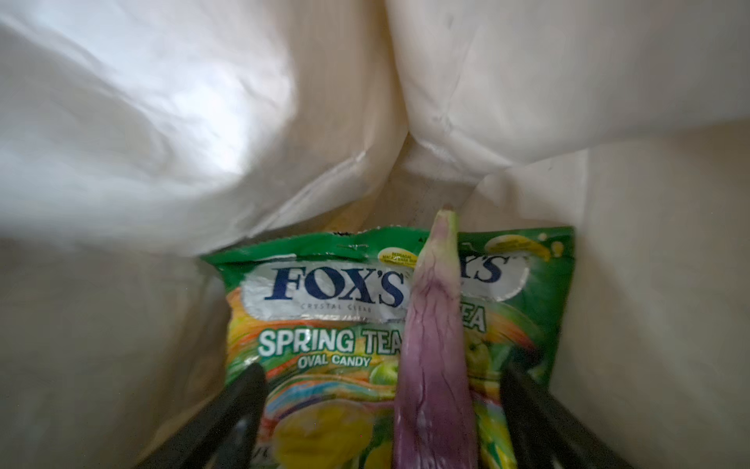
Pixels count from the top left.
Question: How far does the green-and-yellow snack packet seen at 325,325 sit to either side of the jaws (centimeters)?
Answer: Roughly 2.8 centimetres left for the green-and-yellow snack packet seen at 325,325.

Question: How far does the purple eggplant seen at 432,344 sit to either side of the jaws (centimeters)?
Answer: Roughly 2.3 centimetres right for the purple eggplant seen at 432,344.

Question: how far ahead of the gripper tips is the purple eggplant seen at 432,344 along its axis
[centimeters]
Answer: That'd be 2.3 centimetres.

